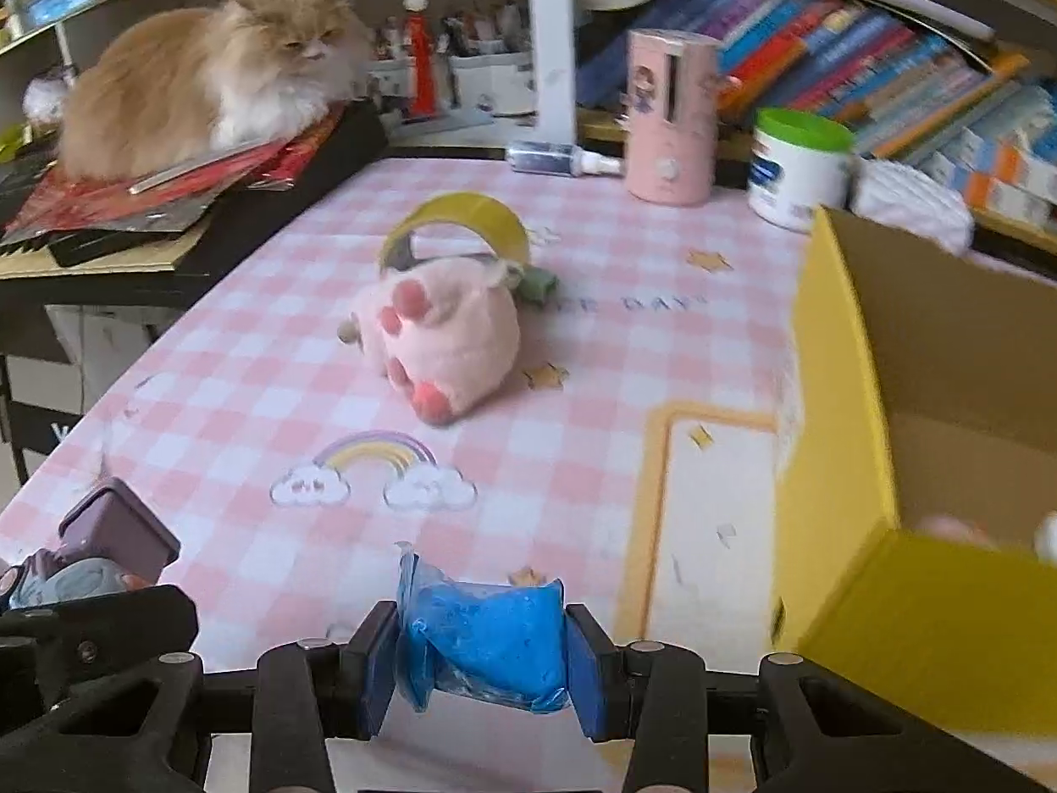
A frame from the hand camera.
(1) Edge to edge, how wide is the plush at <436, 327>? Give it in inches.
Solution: 3.6 in
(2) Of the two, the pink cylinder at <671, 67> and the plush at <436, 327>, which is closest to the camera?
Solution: the plush
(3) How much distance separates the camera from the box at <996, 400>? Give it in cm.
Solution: 29.2 cm
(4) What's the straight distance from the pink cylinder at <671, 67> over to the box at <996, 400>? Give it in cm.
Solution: 36.7 cm
